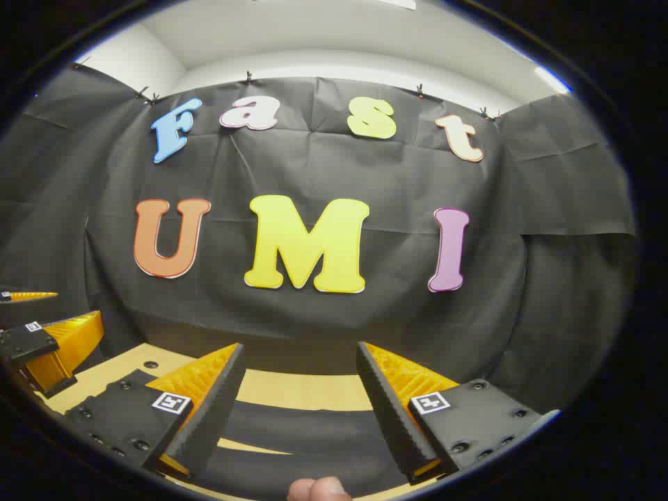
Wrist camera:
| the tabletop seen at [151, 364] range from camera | 46 cm |
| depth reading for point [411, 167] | 72 cm |
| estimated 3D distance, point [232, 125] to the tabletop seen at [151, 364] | 102 cm |
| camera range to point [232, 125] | 63 cm |
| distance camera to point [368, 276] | 65 cm |
